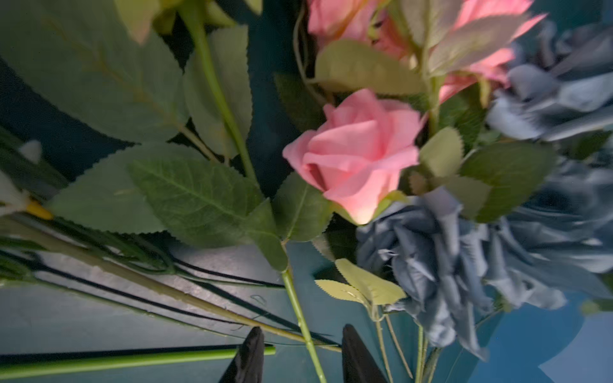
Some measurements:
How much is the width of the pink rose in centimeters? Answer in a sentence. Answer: The estimated width of the pink rose is 5cm.
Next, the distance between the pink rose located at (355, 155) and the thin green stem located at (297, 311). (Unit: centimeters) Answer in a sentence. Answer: Measured point to point, the pink rose and the thin green stem are 11cm apart.
